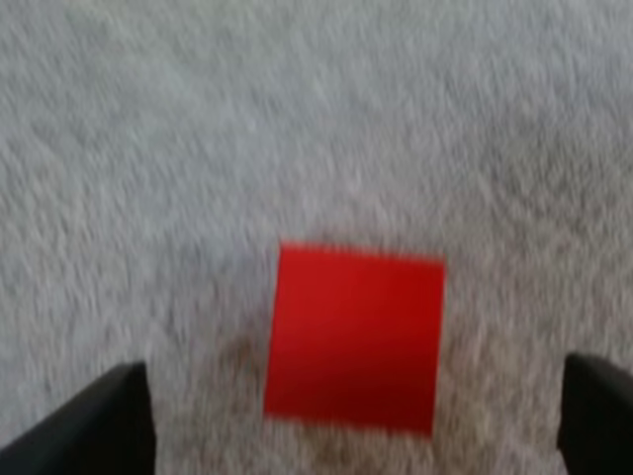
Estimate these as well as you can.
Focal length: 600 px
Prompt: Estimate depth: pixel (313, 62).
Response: about 182 mm

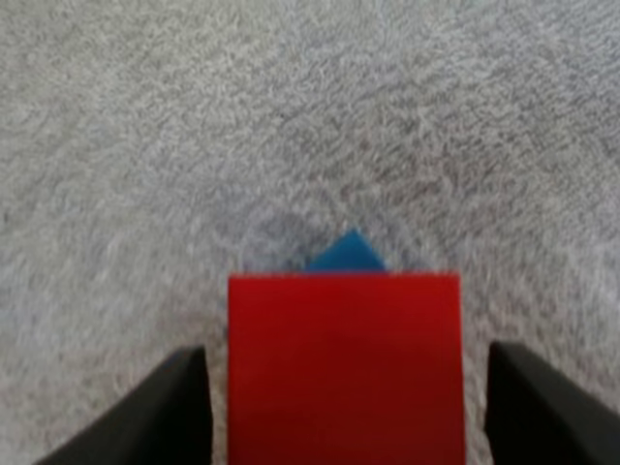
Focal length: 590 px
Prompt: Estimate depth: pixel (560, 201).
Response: about 185 mm

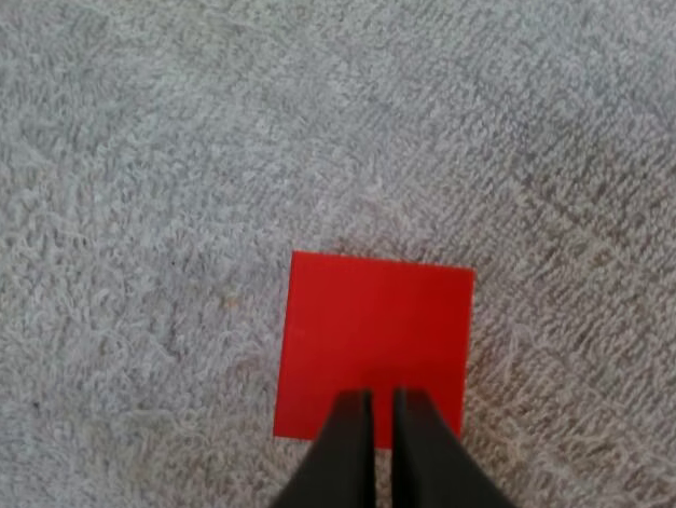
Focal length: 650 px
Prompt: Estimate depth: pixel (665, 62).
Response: about 177 mm

